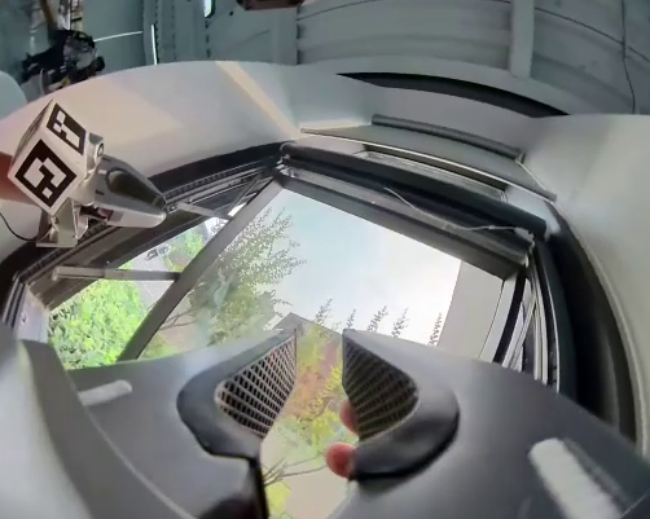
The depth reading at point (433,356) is 0.075 m.
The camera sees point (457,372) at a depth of 0.062 m.
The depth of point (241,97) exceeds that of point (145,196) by 0.164 m.
